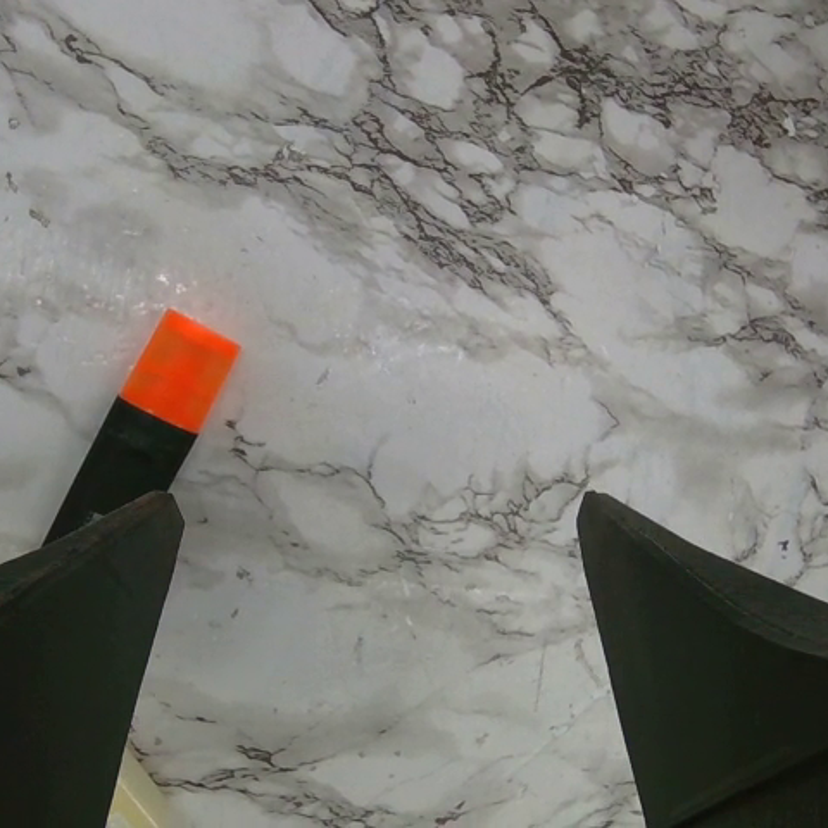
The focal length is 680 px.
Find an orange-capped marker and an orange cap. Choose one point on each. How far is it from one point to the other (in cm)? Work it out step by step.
Orange-capped marker: at (152, 423), depth: about 21.1 cm
Orange cap: at (187, 361), depth: about 21.4 cm
Offset across the image: about 2.2 cm
Depth offset = 21.4 - 21.1 = 0.3 cm
Total distance = sqrt(offset across the image^2 + depth offset^2) = sqrt(2.2^2 + 0.3^2) = 2.2 cm
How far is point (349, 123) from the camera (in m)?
0.239
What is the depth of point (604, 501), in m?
0.137
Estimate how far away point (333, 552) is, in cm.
25.2
